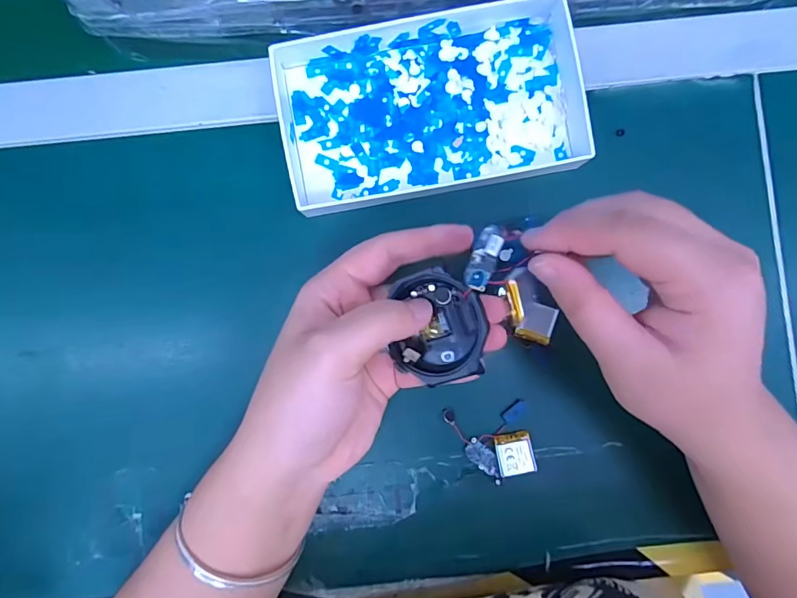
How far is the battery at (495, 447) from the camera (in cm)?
27.6
